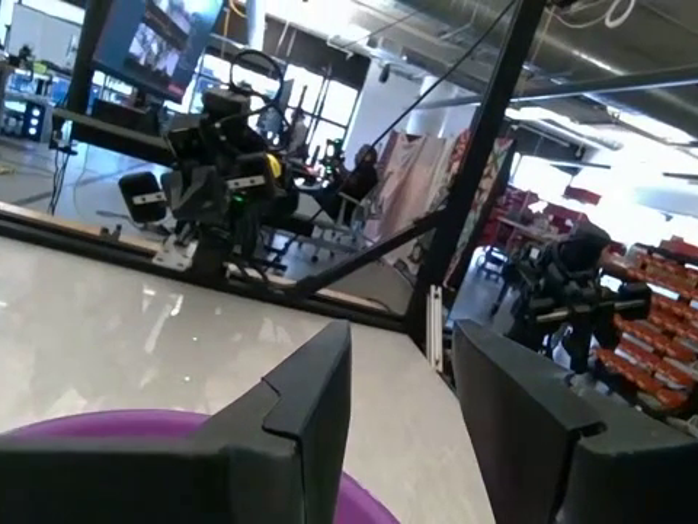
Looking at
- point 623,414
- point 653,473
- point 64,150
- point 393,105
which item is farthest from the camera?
point 393,105

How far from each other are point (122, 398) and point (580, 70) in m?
4.737

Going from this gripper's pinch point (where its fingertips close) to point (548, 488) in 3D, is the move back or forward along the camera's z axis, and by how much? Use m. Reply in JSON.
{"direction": "back", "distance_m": 0.047}

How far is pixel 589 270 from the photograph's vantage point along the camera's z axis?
69.8 cm

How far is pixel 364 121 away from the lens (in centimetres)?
521.6

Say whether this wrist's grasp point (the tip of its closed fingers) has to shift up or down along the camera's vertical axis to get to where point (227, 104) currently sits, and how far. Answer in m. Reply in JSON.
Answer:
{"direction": "up", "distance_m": 0.220}

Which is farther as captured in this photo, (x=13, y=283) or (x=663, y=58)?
(x=663, y=58)

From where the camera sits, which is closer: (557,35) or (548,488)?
(548,488)

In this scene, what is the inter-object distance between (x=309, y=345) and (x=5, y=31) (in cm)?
539.6

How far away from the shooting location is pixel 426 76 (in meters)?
5.186

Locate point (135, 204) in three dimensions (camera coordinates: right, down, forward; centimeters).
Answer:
(-26.8, -7.2, 59.7)

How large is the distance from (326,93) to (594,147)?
115.04 inches

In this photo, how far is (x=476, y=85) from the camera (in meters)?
4.900

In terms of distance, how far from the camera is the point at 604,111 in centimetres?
476.1

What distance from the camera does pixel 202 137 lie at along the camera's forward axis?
0.573m

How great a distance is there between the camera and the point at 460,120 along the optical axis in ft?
16.263

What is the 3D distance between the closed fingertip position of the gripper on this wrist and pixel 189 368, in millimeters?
422

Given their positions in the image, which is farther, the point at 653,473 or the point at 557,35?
the point at 557,35

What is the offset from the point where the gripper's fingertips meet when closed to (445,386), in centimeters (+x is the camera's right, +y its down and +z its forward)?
(12.2, 15.2, 53.9)

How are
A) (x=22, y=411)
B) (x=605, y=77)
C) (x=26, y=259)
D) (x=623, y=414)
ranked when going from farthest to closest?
(x=605, y=77) → (x=26, y=259) → (x=22, y=411) → (x=623, y=414)

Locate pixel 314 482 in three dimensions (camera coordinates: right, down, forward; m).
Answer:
(-0.005, 0.033, 0.069)

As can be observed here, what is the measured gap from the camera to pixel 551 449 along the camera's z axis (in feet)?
0.201

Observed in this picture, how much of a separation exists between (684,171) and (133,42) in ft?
16.507

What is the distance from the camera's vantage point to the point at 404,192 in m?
4.564

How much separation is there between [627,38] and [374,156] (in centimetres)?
235.2

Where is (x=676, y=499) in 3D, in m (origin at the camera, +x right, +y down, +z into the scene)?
(0.028, 0.021, 0.040)

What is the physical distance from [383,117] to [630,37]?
7.947ft
